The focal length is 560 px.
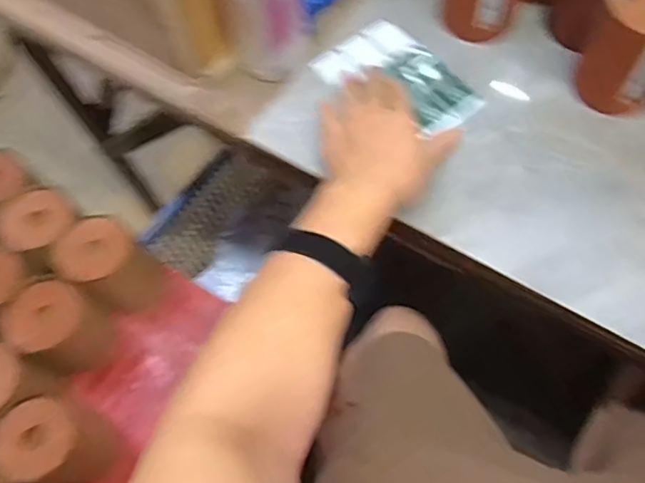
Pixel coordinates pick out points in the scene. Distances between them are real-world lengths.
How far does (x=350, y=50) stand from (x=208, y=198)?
23.14 inches

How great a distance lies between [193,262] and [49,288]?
48.1 centimetres

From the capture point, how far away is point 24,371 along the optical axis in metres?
0.62

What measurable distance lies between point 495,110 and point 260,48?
0.23m

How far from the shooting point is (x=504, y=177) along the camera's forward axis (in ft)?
1.61

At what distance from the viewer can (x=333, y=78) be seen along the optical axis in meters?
0.56

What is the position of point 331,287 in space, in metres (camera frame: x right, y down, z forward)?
(0.008, 0.030, 0.364)

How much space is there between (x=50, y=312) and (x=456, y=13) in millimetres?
535

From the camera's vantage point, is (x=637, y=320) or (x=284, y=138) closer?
(x=637, y=320)

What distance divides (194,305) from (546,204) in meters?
0.45

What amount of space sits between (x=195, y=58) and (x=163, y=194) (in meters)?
0.62

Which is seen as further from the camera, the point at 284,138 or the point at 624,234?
the point at 284,138

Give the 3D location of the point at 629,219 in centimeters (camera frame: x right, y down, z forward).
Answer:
(26.8, -2.0, 46.2)

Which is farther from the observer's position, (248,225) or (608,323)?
(248,225)

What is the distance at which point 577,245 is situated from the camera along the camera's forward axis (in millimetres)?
457

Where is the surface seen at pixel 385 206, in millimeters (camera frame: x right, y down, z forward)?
(48, -25, 406)

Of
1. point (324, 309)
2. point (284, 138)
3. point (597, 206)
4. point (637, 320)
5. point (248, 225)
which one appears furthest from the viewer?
point (248, 225)

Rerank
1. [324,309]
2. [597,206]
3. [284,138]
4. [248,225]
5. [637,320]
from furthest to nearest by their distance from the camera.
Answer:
[248,225]
[284,138]
[597,206]
[637,320]
[324,309]

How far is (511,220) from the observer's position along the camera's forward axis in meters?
0.48

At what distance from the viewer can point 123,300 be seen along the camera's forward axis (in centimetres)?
72.5

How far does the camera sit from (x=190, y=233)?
1.10 metres

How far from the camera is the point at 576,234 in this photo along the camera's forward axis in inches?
18.20

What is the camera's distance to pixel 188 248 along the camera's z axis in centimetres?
111.6
